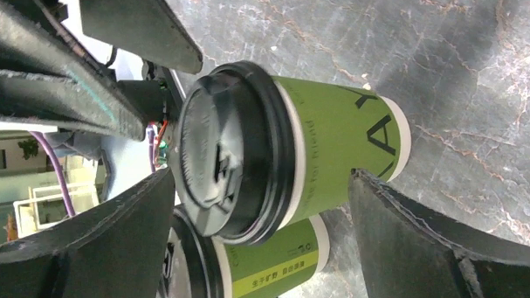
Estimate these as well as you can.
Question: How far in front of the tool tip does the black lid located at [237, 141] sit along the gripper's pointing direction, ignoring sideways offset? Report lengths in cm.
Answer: It's 1.6 cm.

